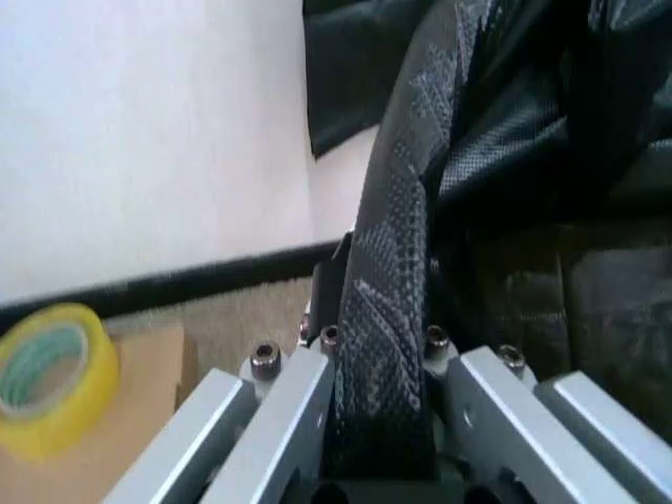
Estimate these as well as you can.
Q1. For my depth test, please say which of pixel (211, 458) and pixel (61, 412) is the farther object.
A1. Pixel (61, 412).

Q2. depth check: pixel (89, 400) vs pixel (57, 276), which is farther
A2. Pixel (57, 276).

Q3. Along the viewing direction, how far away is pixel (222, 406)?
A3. 3.0 in.

